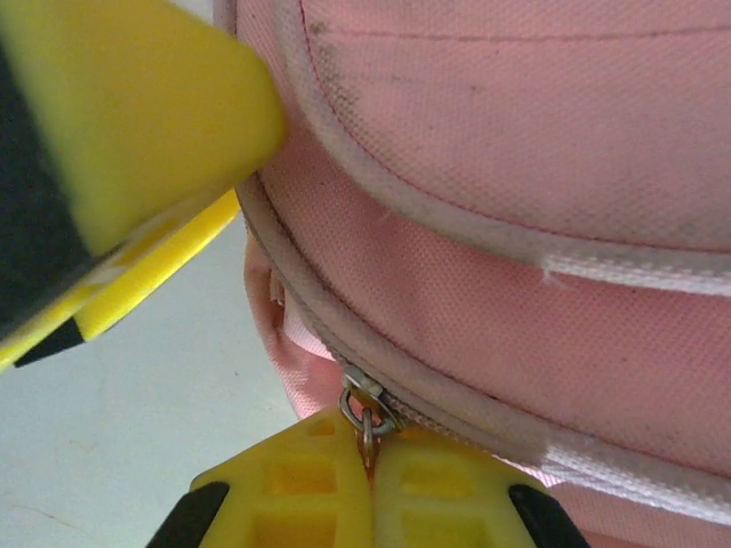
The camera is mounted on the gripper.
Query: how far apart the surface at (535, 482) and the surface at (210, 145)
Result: approx 6.5 cm
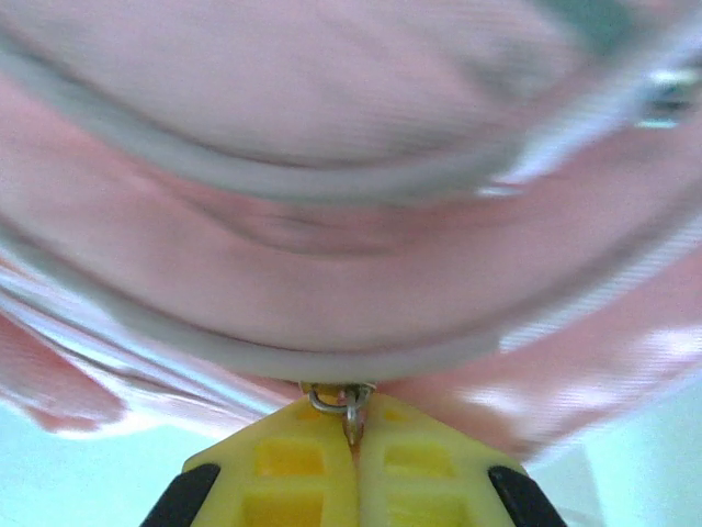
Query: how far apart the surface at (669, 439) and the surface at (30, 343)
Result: approx 21.5 cm
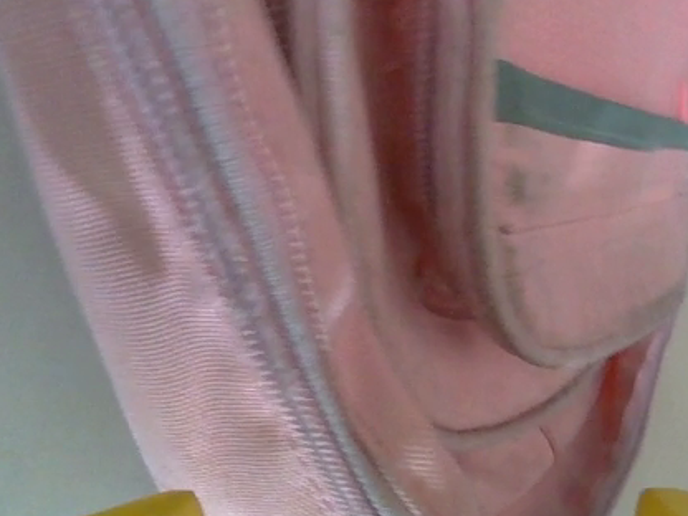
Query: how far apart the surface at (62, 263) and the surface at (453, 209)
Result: approx 8.0 cm
